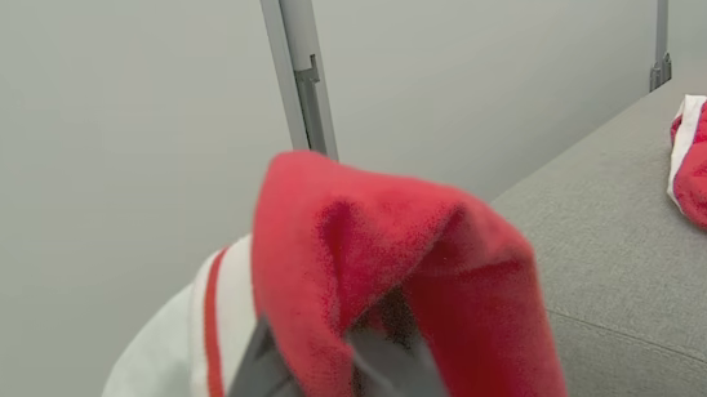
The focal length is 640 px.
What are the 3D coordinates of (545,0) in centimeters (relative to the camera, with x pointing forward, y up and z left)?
(111.8, 34.8, -33.7)

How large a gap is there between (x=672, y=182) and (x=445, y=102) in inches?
17.99

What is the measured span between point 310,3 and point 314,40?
0.043 meters

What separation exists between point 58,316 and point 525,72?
2.786ft

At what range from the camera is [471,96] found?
3.302 ft

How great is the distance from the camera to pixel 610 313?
47.0cm

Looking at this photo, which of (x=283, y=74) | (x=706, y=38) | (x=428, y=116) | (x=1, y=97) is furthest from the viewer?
(x=706, y=38)

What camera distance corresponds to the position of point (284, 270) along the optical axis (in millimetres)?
79

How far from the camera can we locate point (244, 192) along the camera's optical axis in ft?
2.333

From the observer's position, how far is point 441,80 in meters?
0.944

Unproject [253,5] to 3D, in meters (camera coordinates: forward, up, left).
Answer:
(0.683, 0.208, 0.107)

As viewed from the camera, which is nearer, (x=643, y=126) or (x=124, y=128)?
(x=124, y=128)

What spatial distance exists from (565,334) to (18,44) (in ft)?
1.639

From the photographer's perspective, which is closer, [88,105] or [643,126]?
[88,105]

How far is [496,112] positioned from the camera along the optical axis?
106.5 centimetres

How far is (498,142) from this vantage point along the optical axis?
42.83 inches

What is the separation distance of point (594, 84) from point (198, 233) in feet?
3.154

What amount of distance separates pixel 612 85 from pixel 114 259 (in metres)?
1.149

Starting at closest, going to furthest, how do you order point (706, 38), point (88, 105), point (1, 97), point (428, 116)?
point (1, 97), point (88, 105), point (428, 116), point (706, 38)

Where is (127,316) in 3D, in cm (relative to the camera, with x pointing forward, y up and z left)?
(62.6, -11.8, 22.6)

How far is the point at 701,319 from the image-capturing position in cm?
43.2

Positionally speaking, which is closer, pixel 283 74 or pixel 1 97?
pixel 1 97

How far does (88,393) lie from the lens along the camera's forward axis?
0.608 m
